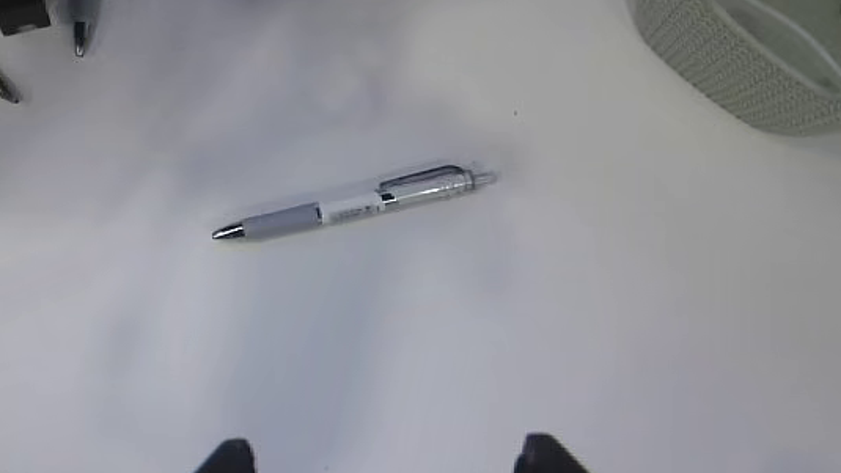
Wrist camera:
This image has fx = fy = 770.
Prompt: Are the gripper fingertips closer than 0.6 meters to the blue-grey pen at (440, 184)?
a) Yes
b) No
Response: a

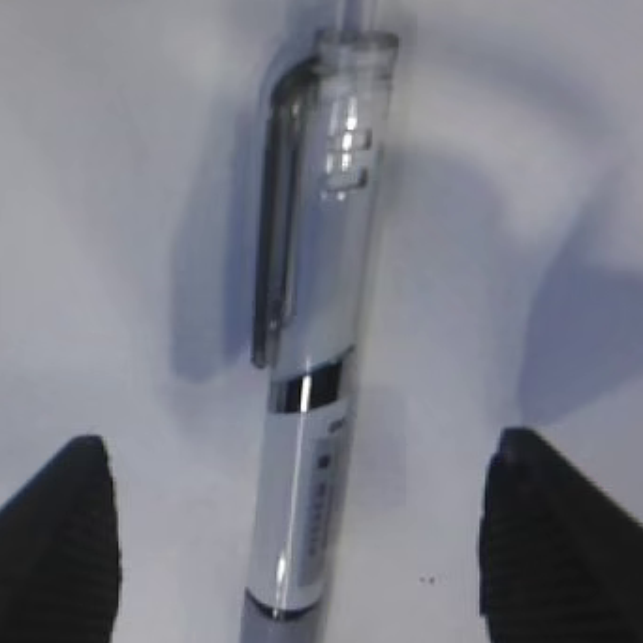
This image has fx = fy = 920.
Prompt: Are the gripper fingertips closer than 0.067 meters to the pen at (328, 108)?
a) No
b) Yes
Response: b

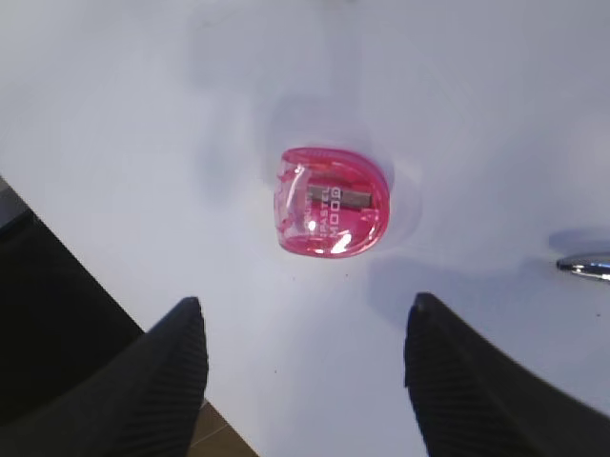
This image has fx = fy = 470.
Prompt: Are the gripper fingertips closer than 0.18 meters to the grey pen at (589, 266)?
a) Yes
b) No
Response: a

